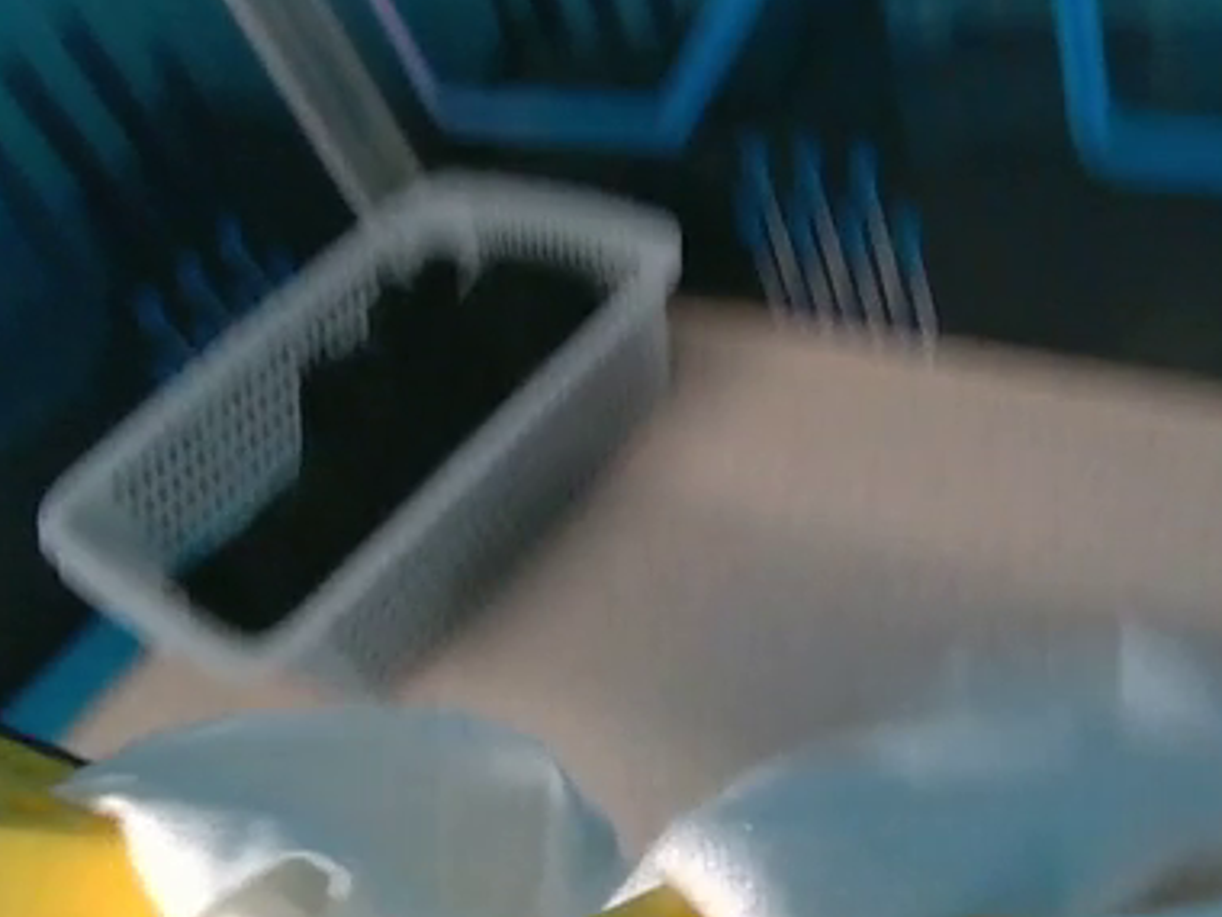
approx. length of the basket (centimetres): 36.3
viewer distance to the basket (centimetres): 78.4
